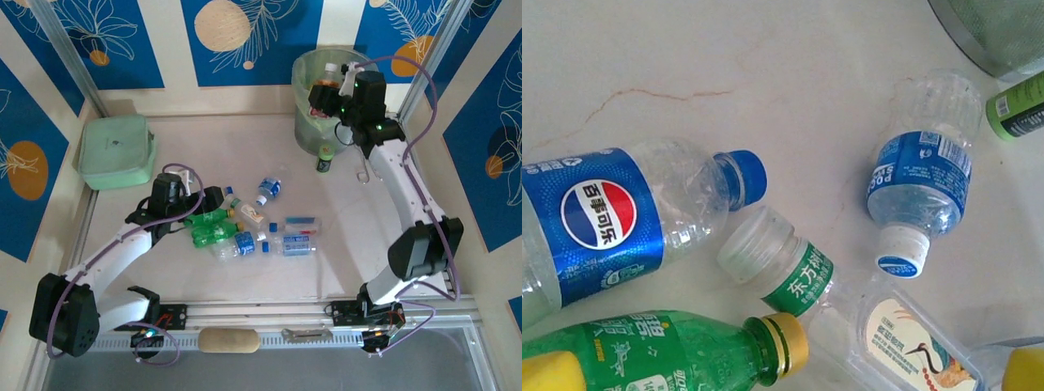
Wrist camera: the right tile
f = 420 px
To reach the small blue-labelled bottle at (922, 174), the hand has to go right.
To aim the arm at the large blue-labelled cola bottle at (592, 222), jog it 3 inches to the left and 0 inches up.
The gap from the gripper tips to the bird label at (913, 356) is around 5 inches.
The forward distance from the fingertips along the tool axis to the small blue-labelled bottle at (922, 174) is 7 inches.
